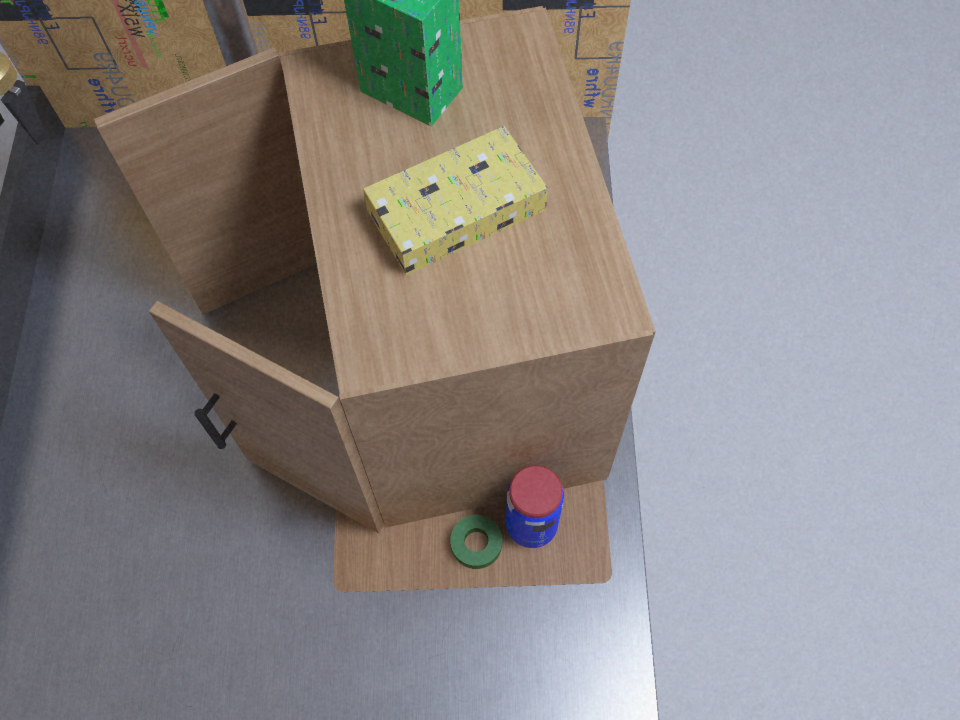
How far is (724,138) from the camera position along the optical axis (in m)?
2.705

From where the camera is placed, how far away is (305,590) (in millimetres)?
1277

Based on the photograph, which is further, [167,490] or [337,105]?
[167,490]

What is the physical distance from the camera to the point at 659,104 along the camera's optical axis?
2.760m

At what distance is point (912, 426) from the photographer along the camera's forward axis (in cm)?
232.7

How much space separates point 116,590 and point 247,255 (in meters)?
0.487

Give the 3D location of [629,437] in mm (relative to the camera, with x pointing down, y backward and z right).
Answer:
(108, -1364, 209)

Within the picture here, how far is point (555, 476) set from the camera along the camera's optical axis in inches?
46.78

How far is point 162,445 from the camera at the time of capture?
1.368 metres

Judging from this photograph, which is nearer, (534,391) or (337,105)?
(534,391)

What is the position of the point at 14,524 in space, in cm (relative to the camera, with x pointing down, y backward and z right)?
(22.3, -132.1, -63.1)

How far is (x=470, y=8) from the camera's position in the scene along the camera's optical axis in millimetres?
1394

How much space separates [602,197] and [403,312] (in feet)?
0.801

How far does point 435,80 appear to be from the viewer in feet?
3.317

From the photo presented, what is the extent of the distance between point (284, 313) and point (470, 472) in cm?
44.0

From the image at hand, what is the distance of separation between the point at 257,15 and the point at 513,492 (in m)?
0.779

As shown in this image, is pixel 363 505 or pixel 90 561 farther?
pixel 90 561
